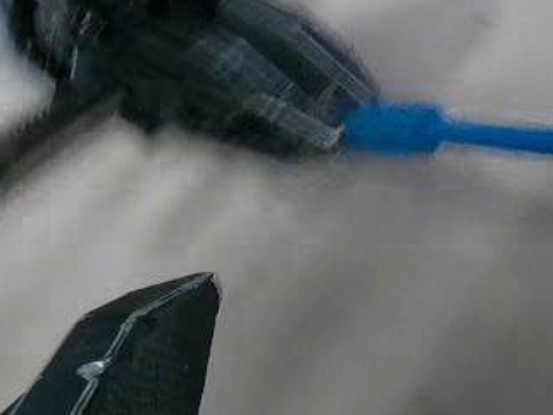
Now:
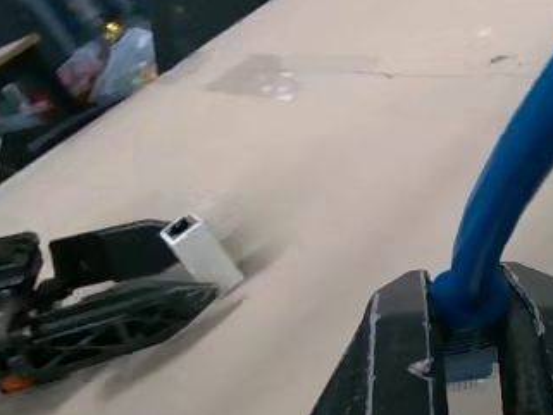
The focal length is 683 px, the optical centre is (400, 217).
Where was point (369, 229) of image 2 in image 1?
hidden
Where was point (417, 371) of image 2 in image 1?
on the gripper
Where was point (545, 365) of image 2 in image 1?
on the gripper
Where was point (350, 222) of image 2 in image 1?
hidden
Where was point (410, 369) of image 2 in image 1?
on the gripper
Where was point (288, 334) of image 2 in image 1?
hidden
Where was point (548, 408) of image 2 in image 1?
on the gripper
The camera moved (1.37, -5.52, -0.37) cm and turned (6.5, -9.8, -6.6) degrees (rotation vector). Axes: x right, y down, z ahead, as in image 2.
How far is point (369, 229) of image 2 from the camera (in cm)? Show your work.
Match in image 1: hidden, so can't triangulate
Depth ≈ 29.3 cm
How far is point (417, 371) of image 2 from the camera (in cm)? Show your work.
Match in image 1: it moves with the camera, so can't triangulate
Depth ≈ 7.0 cm
